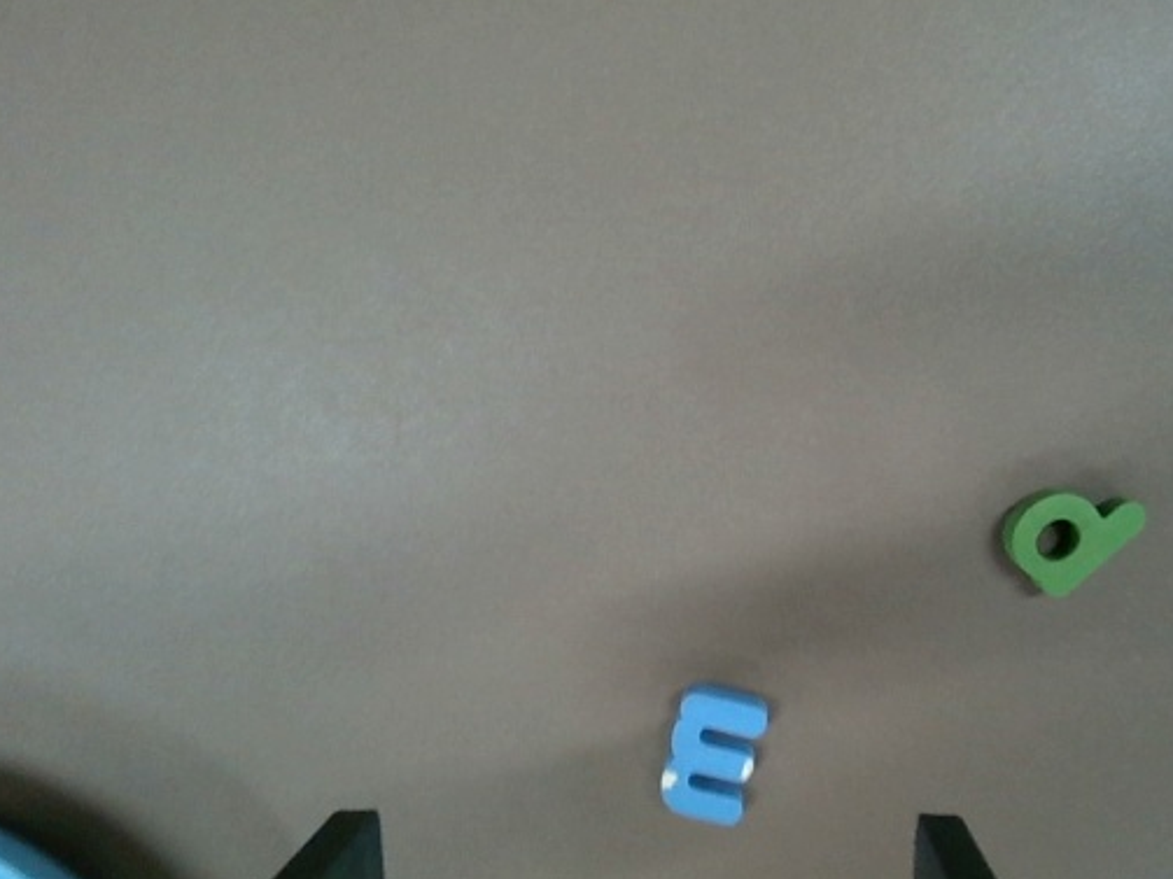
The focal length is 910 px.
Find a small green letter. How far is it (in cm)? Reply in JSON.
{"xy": [1062, 537], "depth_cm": 23.8}
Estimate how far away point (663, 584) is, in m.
0.25
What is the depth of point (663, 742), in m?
0.26
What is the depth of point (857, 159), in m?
0.22
